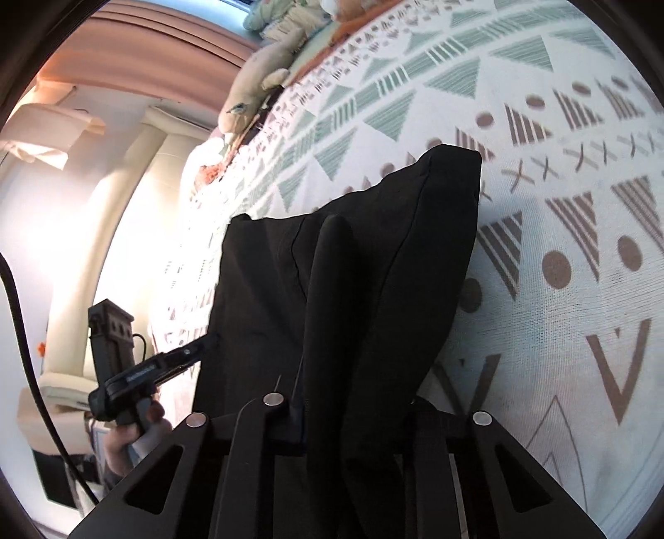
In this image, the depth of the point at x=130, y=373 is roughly 171 mm.
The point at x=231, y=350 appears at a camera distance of 233 mm.
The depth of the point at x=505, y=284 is 97 mm.
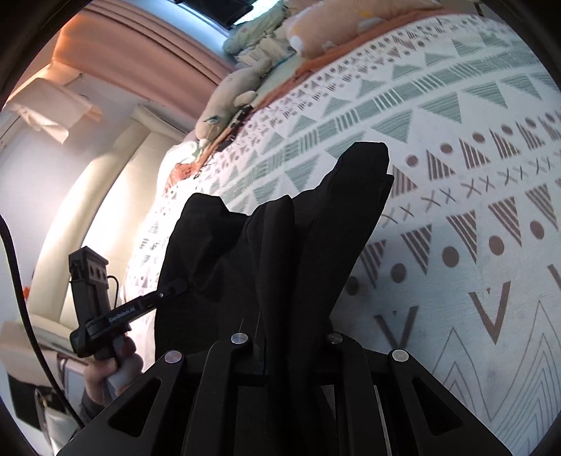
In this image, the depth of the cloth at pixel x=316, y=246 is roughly 113 mm.
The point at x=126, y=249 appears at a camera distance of 975 mm.
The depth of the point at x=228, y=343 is 82 mm.
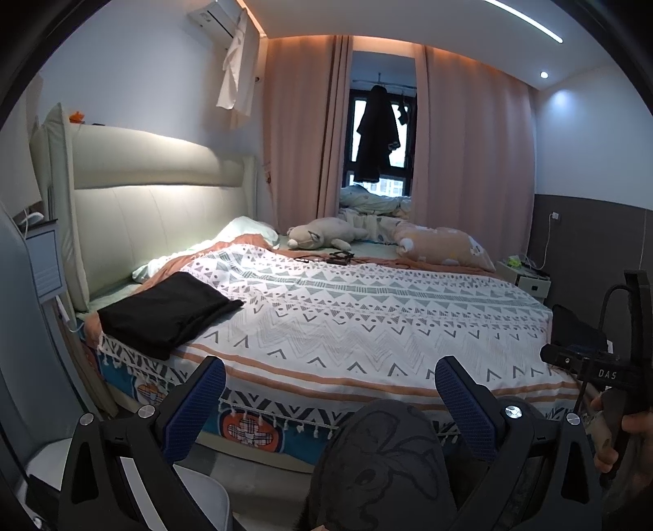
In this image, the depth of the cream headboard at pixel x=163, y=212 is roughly 930 mm.
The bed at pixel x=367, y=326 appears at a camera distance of 642 mm.
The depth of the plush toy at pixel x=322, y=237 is 1583 mm.
